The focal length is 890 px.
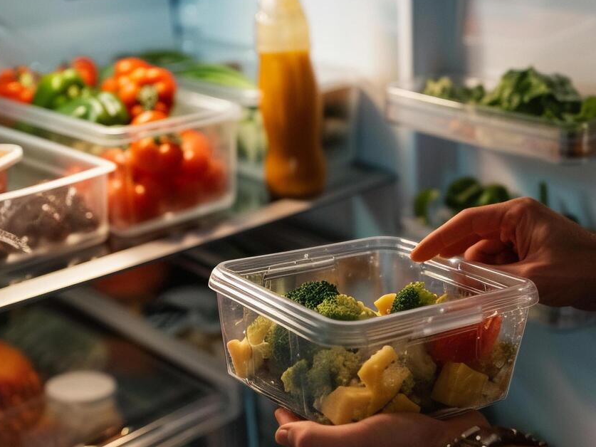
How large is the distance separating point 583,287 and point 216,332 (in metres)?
0.73

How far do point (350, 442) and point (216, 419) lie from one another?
0.63 metres

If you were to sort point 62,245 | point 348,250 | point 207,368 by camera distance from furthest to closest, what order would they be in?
point 207,368, point 62,245, point 348,250

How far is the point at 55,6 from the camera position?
5.56 ft

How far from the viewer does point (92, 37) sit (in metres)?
1.76

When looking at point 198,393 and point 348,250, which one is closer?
point 348,250

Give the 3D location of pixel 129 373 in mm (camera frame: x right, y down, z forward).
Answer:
(-280, 250, 1499)

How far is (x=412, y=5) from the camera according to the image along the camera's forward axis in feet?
4.69

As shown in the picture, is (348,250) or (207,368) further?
(207,368)

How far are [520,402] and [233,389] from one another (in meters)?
0.50

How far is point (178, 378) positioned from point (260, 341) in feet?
2.13

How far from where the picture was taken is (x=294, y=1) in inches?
53.8

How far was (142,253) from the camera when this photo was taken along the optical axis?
4.04ft

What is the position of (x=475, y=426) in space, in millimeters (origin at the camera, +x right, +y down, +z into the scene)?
(159, 182, 785)

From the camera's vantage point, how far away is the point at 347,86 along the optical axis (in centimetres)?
155

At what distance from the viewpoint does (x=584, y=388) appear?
138 cm

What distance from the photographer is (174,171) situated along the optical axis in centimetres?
132

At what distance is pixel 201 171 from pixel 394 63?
406mm

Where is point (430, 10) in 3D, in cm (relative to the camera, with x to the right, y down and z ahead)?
(21, -34, 145)

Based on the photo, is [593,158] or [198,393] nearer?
[593,158]

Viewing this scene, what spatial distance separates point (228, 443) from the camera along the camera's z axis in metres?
1.41

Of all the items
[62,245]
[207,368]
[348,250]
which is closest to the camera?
[348,250]

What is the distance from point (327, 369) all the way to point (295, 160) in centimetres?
66
